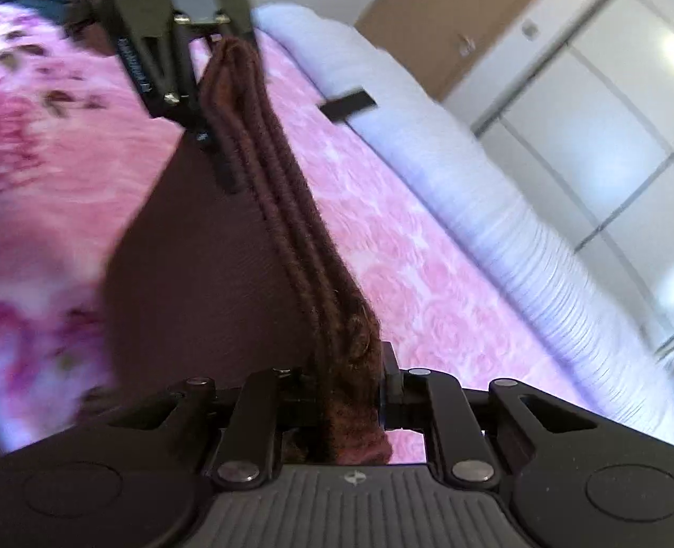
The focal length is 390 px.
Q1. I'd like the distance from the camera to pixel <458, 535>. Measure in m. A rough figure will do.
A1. 0.04m

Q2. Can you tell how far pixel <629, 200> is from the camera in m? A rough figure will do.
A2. 1.85m

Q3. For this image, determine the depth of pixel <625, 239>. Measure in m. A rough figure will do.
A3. 1.92m

